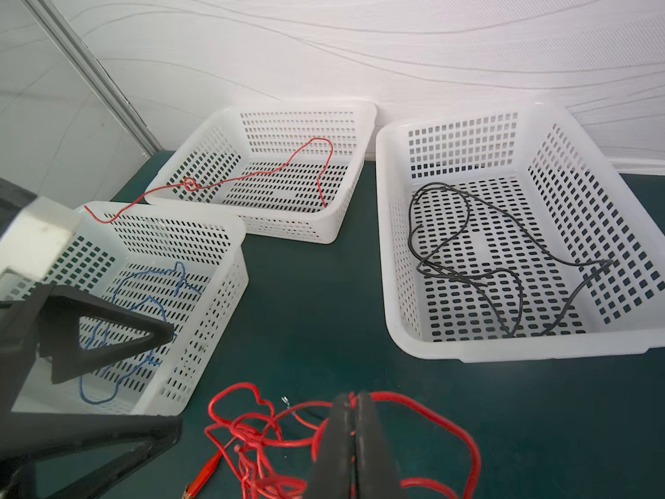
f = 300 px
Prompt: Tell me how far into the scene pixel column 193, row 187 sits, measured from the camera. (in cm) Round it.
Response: Estimated at 58 cm.

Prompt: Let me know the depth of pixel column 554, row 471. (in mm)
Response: Maybe 270 mm.

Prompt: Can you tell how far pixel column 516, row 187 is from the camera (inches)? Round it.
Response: About 18 in.

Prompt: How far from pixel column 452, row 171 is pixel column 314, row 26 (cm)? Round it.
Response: Looks like 31 cm.

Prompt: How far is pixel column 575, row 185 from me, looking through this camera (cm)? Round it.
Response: Pixel column 575, row 185 sits about 36 cm away.

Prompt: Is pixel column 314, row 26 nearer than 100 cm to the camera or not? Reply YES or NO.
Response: YES

